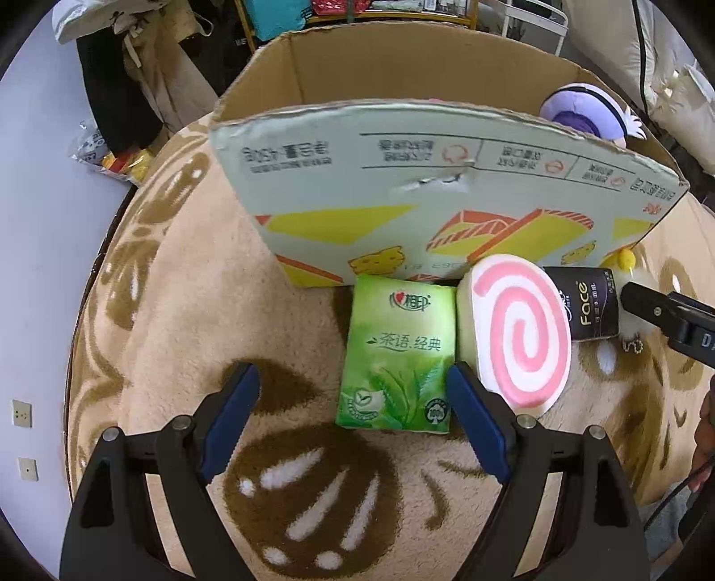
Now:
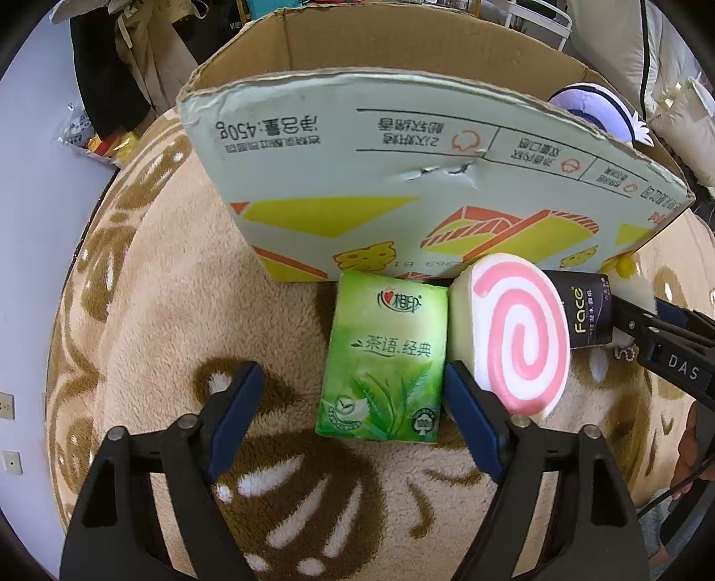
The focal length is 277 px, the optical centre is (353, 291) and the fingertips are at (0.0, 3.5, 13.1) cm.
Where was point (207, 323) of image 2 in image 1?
[232, 326]
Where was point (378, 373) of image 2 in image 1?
[392, 367]
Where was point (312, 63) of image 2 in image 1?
[318, 83]
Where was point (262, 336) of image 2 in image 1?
[284, 337]
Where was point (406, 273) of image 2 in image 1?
[416, 275]
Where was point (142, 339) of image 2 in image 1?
[170, 343]
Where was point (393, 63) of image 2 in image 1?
[394, 79]
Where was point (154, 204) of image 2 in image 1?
[177, 218]
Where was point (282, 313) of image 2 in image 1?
[302, 315]
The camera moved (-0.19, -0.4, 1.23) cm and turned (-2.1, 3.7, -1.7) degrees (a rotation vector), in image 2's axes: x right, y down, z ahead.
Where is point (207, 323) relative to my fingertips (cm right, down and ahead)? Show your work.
Match in image 1: (232, 326)
Lens distortion: noticeable, but triangulation still works here
Without the rotation = (232, 326) rotated by (2.1, -3.7, 1.7) degrees = (210, 313)
Shift in y = 313 − 323 = -10 px
Pixels from centre = 313 − 291 = 22 px
Depth = (focal length × move down − pixels from centre × move ahead) ÷ shift = (277 × (-0.4) − 22 × 1.23) ÷ (-10) = (-110.8 − 27.06) ÷ (-10) = -137.86 ÷ (-10) = 13.8 cm
Right of the camera ≈ -8.1 cm
Down from the camera ≈ 1.8 cm
Offset = (right, down, depth) − fingertips = (-8.1, 1.8, 13.8) − (0.0, 3.5, 13.1) = (-8.1, -1.7, 0.7) cm
Would the fingertips close on that exact spot? no
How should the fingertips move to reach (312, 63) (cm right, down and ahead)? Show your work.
Match in image 1: (318, 83)
Lens distortion: too large to triangulate
Depth ≈ 13.7 cm
Right of the camera ≈ -2.8 cm
Down from the camera ≈ -15.4 cm
Offset = (right, down, depth) − fingertips = (-2.8, -15.4, 13.7) − (0.0, 3.5, 13.1) = (-2.8, -18.9, 0.6) cm
Would the fingertips close on that exact spot? no
